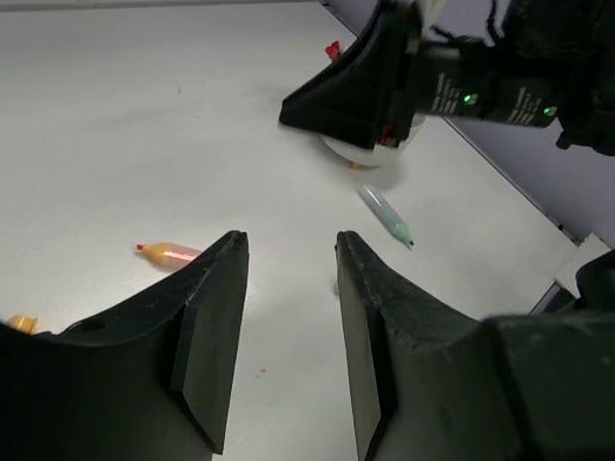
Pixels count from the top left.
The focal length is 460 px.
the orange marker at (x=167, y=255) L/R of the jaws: Left
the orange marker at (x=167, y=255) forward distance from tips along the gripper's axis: 14.8 centimetres
